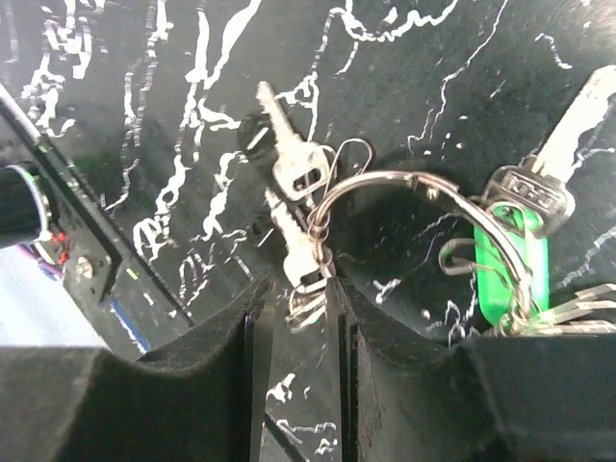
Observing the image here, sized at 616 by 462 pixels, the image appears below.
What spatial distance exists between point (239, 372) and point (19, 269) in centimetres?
45.4

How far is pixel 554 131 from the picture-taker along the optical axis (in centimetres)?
11.4

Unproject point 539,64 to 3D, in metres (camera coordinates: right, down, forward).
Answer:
(0.069, -0.051, 0.111)

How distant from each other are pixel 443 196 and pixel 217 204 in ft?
0.40

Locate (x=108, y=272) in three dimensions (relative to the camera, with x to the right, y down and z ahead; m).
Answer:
(-0.157, 0.030, 0.295)

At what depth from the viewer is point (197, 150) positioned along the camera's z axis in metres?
0.20

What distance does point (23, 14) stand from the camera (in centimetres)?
25.9

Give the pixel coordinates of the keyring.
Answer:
[385,176]

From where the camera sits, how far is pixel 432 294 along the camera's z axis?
15.3 centimetres

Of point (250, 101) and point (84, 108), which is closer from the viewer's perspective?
point (250, 101)

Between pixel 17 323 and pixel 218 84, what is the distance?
490 millimetres

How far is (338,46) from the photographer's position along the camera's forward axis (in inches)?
5.65

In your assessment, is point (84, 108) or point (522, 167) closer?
point (522, 167)

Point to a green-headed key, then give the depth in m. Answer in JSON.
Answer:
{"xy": [496, 294], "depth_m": 0.133}

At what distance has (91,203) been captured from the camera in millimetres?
286

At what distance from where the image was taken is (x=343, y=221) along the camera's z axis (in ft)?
0.54

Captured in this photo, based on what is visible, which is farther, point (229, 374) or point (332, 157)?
point (332, 157)

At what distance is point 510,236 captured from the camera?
12.5 centimetres

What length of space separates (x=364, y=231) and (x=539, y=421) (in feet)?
0.43
